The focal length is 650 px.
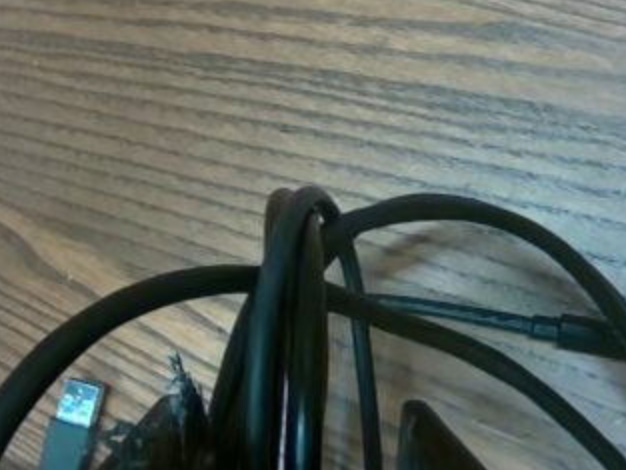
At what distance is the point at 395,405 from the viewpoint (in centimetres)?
19.1

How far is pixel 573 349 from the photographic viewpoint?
0.181 metres

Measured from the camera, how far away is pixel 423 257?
19.7 cm

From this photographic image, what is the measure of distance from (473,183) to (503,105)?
2.6 centimetres

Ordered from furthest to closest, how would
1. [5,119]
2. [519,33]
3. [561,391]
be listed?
[5,119] → [519,33] → [561,391]

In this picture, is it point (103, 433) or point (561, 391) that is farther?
point (103, 433)

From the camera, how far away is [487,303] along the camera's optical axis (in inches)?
7.49

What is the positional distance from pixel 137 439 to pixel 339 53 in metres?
0.164

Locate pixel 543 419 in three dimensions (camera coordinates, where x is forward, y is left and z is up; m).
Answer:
(0.181, -0.063, -0.050)

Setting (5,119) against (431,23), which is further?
(5,119)

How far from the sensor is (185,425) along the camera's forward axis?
0.082m

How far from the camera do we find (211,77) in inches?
8.85

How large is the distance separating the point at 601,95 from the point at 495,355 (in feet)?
0.276

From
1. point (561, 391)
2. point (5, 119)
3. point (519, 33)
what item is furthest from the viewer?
point (5, 119)

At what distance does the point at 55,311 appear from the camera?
0.730 ft

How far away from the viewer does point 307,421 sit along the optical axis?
83 millimetres

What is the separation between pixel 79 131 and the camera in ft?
0.767

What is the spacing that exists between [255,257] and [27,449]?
0.323 ft

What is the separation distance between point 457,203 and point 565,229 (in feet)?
0.106

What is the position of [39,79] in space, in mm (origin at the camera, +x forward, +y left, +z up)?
(242, 105, 59)

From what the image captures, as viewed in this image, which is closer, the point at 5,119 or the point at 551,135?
the point at 551,135

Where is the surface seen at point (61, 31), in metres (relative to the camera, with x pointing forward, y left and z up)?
(0.244, 0.097, 0.079)

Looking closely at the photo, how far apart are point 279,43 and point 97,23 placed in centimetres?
7.5
